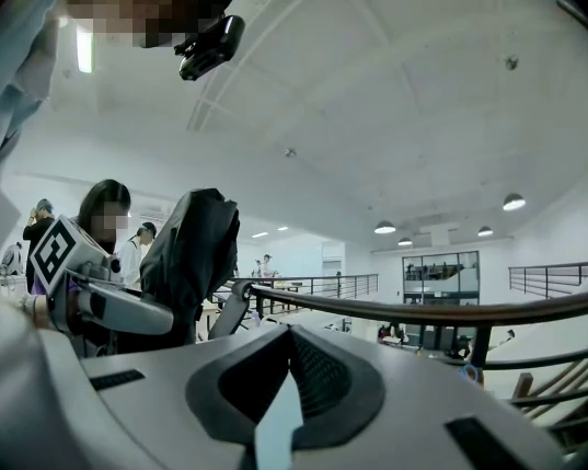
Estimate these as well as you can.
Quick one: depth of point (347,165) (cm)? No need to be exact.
357 centimetres
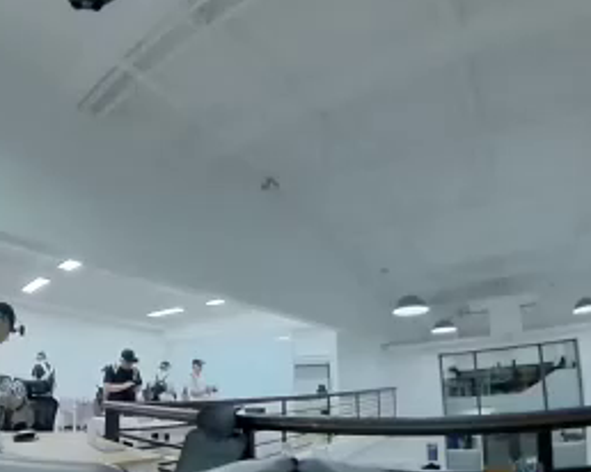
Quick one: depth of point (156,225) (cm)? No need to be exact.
341 centimetres
